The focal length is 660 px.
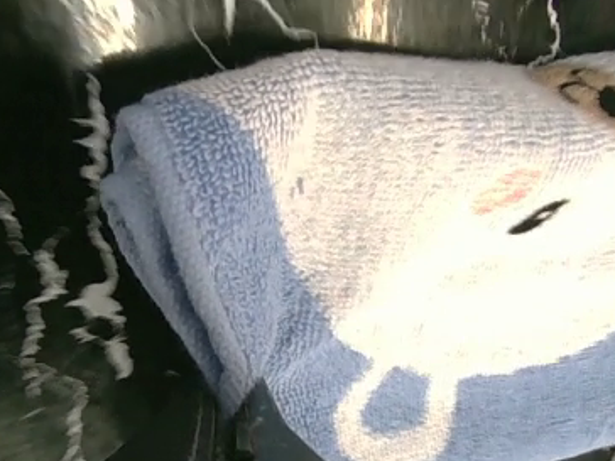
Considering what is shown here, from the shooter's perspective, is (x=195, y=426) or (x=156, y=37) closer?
(x=195, y=426)

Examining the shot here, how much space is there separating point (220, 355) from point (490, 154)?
6.7cm

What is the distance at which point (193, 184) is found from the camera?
11.0 centimetres

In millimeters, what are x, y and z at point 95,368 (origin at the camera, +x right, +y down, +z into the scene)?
(-50, 33, 149)

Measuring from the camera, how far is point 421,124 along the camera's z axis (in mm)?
132

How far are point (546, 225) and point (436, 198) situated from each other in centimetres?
3.5

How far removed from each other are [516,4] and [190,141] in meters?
0.092

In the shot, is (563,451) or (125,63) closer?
(125,63)

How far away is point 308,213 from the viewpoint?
0.126 meters

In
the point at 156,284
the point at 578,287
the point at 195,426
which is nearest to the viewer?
the point at 195,426

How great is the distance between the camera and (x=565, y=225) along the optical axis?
0.160 meters

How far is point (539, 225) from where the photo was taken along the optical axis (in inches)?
6.13

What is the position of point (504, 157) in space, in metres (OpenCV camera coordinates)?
(0.039, -0.014, 0.139)

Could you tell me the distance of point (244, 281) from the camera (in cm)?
11.9

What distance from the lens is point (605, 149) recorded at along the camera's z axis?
0.150m

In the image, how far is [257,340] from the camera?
0.404ft

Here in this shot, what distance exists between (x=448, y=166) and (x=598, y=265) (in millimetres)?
69

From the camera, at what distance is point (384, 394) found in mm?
164

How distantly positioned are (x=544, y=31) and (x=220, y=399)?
0.117m

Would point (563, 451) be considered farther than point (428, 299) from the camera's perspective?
Yes

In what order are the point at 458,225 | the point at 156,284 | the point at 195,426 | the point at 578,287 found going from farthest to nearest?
the point at 578,287, the point at 458,225, the point at 156,284, the point at 195,426

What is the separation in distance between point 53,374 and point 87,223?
3.8cm

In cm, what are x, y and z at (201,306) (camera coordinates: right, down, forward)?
(-1.9, 1.4, 11.6)
